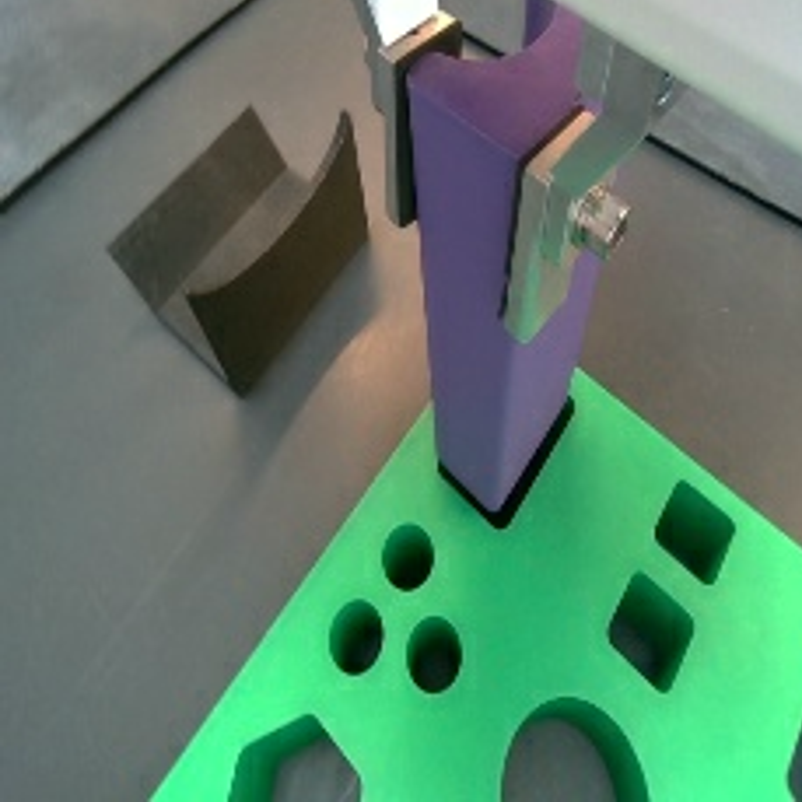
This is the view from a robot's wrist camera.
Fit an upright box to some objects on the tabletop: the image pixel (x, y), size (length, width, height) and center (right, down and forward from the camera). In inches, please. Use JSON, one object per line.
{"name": "dark gray curved block", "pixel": [236, 253], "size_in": [4.7, 4.2, 2.6], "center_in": [-3.9, -3.4, 13.3]}

